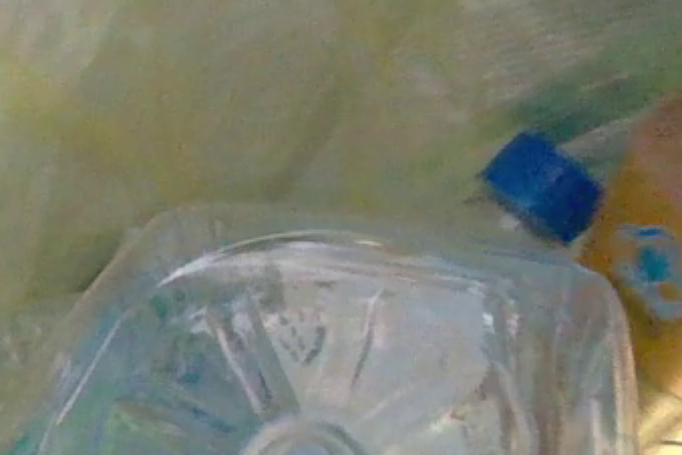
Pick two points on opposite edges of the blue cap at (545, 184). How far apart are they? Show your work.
True size ≈ 1.9 cm
Endpoints: (520, 218), (567, 158)
Size in the image = sqrt((567 - 520)^2 + (218 - 158)^2) = 76 px
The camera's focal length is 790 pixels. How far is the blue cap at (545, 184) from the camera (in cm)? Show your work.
Distance from the camera = focal length * true size / size in the image = 790 * 1.9 / 76 = 19.8 cm
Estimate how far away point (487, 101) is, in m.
0.199
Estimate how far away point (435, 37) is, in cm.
17.6
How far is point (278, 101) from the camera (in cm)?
19.8
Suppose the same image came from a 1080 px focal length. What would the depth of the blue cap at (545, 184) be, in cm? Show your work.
Distance from the camera = focal length * true size / size in the image = 1080 * 1.9 / 76 = 27.0 cm
